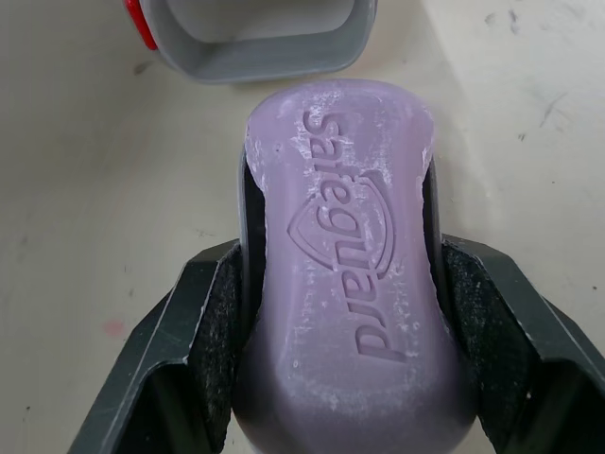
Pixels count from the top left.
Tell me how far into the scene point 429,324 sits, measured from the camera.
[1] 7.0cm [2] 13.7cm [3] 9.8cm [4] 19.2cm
1
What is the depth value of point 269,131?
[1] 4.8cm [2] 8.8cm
2
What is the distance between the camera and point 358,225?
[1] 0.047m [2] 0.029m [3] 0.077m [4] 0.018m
3
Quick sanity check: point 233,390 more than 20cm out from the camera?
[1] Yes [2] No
2
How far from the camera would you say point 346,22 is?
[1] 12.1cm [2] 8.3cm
1
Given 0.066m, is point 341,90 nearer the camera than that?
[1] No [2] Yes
1
